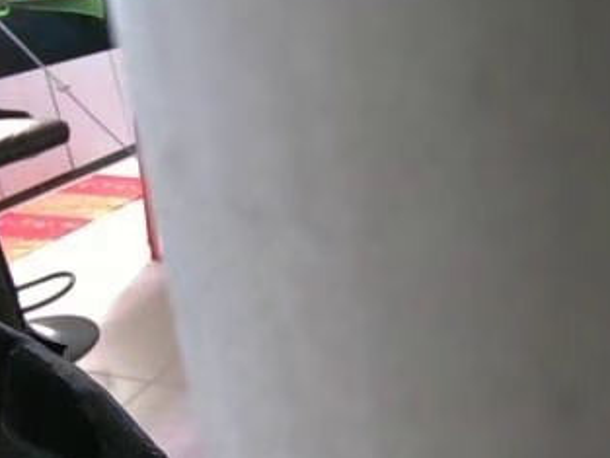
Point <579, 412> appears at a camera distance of 48 millimeters.
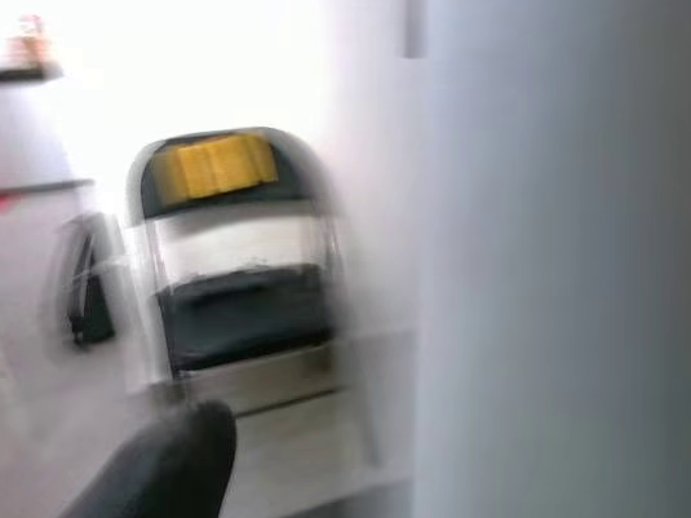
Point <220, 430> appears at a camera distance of 88 millimeters.
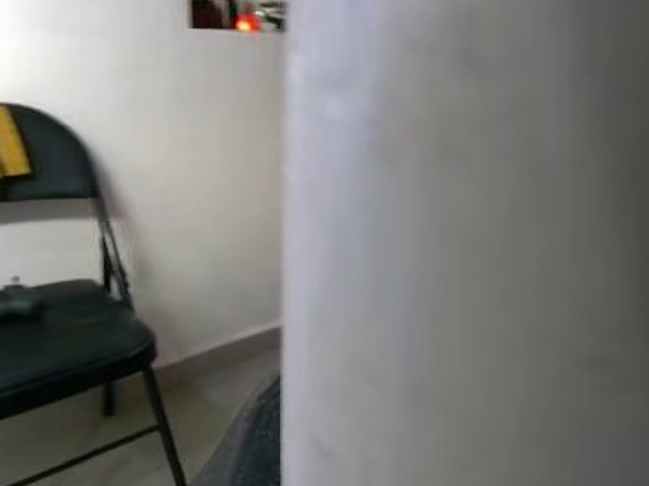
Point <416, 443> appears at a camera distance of 54 millimeters.
